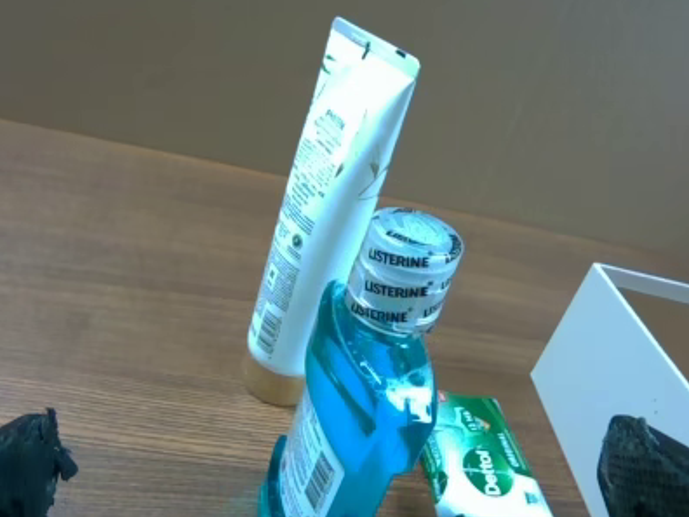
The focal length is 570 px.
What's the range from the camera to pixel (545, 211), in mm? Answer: about 672 millimetres
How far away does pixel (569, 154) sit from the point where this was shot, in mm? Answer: about 630 millimetres
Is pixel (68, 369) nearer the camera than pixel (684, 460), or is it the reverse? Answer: pixel (684, 460)
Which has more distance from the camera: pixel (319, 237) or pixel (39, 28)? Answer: pixel (39, 28)
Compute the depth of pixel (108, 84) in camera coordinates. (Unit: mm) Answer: about 548 millimetres
